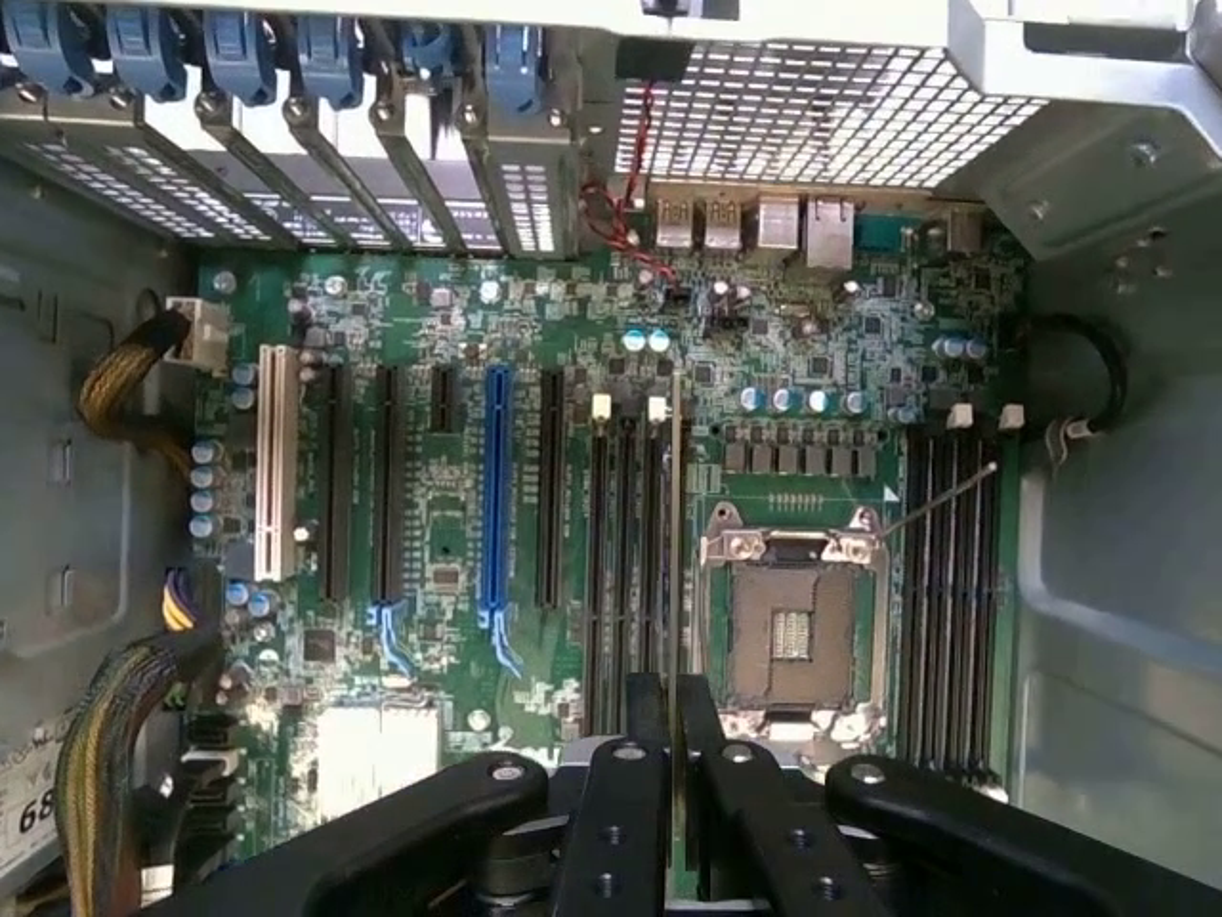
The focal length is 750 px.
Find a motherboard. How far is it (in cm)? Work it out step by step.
Pixel: (464, 463)
Endpoints: (194, 556), (1014, 508)
Span in pixels = √((1014 - 194)² + (556 - 508)²) = 821 px
Physical span ≈ 32.0 cm
Depth = focal length × physical span / span in pixels = 750 × 32.0 / 821 = 29.2 cm
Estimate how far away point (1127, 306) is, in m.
0.242
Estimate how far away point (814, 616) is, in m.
0.293
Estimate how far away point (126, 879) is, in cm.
21.5
